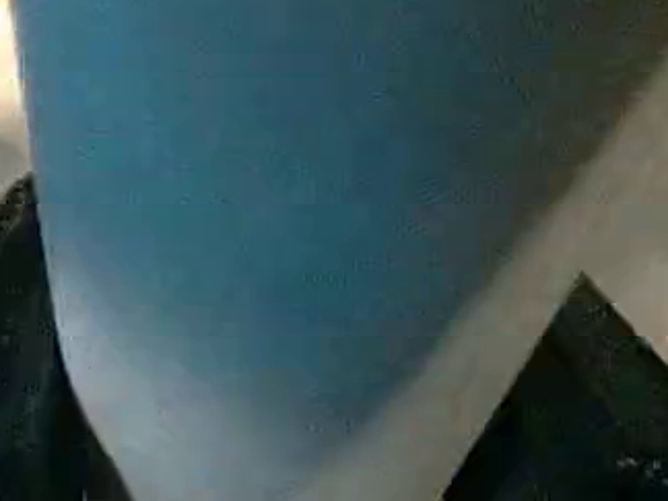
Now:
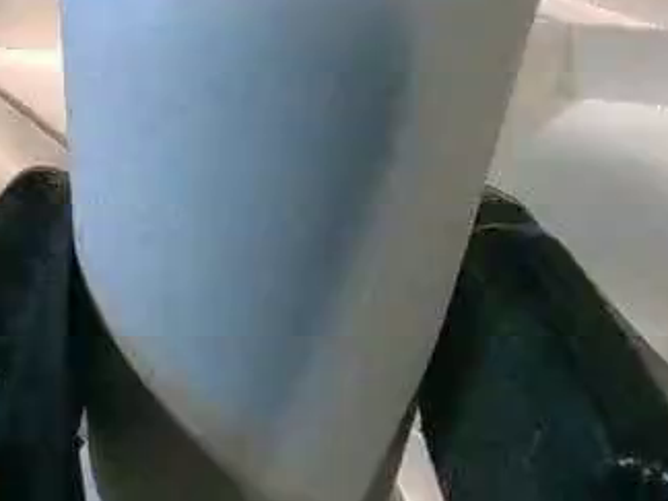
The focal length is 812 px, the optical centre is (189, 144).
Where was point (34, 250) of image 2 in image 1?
on the gripper
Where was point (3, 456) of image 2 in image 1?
on the gripper
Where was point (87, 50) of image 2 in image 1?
moved
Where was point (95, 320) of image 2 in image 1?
on the gripper
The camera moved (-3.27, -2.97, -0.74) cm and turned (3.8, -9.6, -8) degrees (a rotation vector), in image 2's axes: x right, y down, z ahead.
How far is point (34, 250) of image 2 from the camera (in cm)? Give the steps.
In image 1: it moves with the camera, so can't triangulate
Estimated depth ≈ 8.0 cm
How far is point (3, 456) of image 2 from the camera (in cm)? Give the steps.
In image 1: it moves with the camera, so can't triangulate
Estimated depth ≈ 6.3 cm
